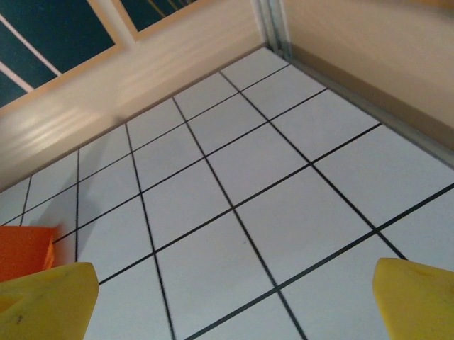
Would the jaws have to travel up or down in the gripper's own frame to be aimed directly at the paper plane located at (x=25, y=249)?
down
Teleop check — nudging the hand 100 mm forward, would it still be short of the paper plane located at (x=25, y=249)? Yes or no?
yes
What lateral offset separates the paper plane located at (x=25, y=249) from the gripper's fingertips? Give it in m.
left: 0.250 m
